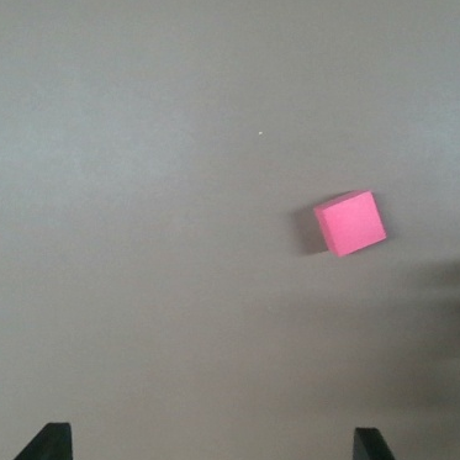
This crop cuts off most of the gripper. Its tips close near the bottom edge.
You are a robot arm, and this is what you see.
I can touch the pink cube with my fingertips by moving 13 cm to the right, 9 cm up and 39 cm forward.
